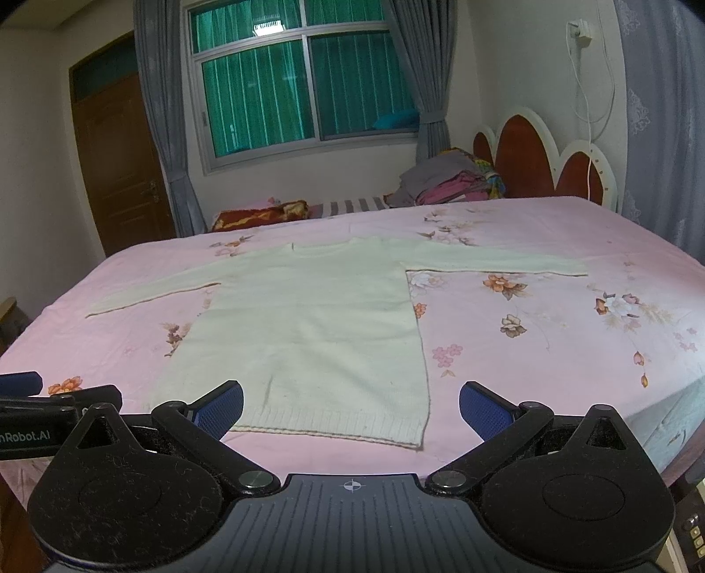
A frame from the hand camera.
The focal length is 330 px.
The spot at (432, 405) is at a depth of 0.32 meters.
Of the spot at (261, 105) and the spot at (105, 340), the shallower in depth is the spot at (105, 340).
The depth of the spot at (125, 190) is 2.04 meters.
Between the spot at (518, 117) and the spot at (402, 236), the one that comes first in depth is the spot at (402, 236).
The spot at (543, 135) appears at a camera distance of 1.22 meters.
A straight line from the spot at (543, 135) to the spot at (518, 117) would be 0.25 meters long.
